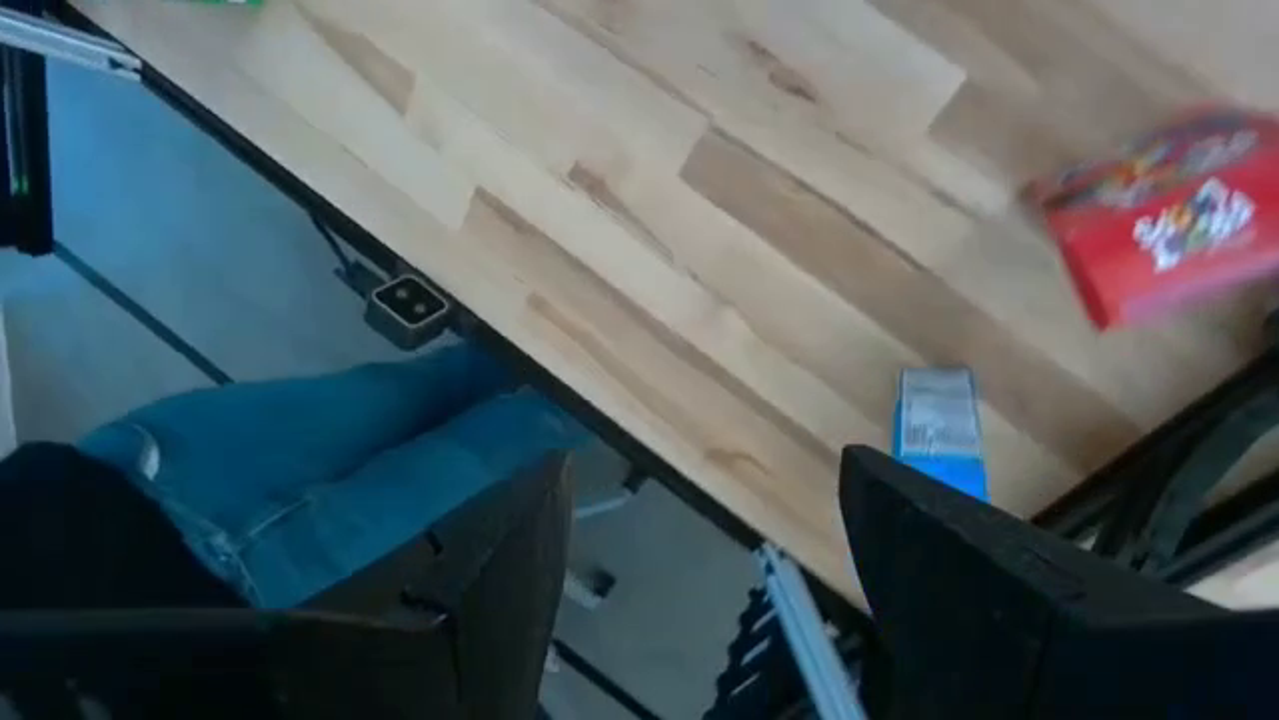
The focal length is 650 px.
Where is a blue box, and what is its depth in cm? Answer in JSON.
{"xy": [934, 419], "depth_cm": 33.5}
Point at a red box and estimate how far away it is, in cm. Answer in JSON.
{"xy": [1162, 213], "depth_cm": 21.7}
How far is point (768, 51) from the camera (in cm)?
35.3
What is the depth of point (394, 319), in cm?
46.6
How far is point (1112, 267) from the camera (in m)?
0.227
